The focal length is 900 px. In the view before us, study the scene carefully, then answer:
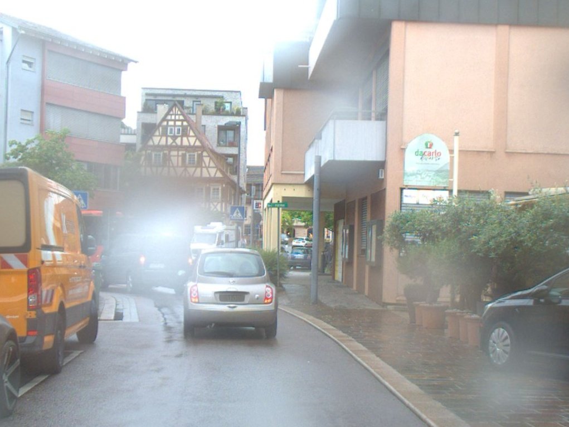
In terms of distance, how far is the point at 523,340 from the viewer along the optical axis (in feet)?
36.6

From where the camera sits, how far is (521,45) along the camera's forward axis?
24.0 meters

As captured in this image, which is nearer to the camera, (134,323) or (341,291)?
(134,323)

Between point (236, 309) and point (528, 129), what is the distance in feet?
39.4

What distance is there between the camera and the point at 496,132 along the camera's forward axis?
23.8 m

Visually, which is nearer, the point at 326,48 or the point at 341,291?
the point at 326,48

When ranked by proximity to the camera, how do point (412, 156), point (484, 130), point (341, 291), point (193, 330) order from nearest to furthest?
point (193, 330), point (412, 156), point (484, 130), point (341, 291)

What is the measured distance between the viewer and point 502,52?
23903 millimetres

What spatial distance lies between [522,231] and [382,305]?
36.9 feet

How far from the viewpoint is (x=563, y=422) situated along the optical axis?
7555mm

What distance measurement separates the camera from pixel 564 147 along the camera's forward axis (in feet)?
78.5

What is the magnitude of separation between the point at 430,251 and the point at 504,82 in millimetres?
7550

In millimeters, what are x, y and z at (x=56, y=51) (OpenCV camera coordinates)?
(-13620, -9250, 53833)

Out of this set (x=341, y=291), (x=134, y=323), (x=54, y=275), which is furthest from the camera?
(x=341, y=291)

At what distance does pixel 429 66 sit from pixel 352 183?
27.1ft

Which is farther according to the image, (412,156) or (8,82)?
(8,82)

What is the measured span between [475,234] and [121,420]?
7.32 meters

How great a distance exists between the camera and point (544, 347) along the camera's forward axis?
1079 centimetres

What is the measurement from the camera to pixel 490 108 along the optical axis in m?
23.9

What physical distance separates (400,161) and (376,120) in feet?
11.3

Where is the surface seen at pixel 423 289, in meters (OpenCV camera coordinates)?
(3.02, 1.57, 19.53)

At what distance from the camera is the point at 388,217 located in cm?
2369

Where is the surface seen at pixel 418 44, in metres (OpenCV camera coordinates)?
(3.52, -4.21, 23.85)
